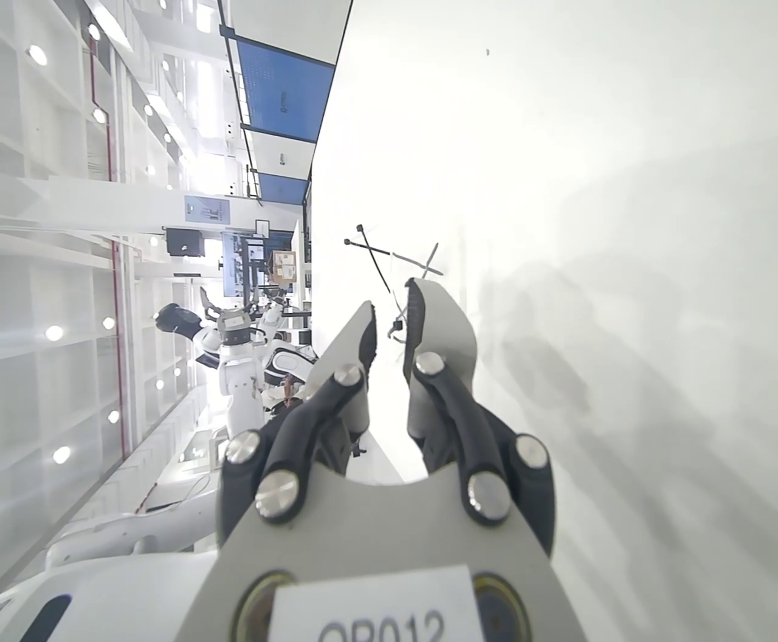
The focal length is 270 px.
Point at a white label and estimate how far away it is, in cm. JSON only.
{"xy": [430, 605], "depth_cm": 4.2}
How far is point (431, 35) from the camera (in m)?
0.198
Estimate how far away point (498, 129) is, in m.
0.133
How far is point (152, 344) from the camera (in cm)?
437.5
